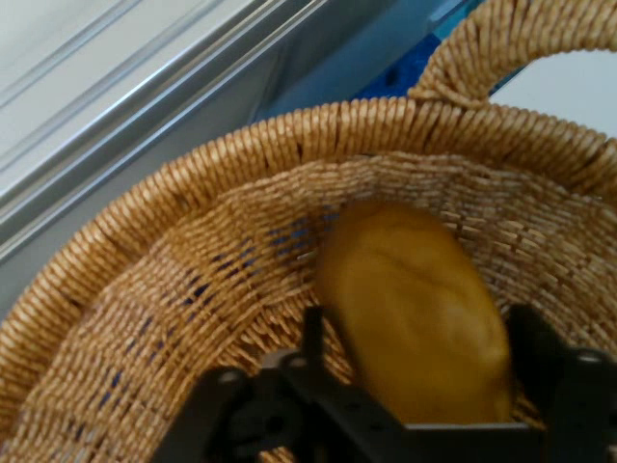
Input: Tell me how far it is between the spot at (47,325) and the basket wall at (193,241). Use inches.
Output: 2.1 in
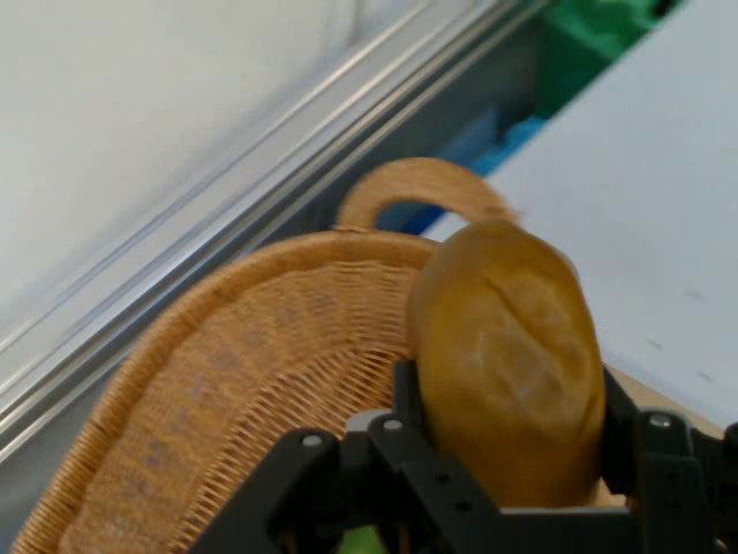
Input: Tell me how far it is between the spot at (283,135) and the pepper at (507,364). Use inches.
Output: 18.1 in
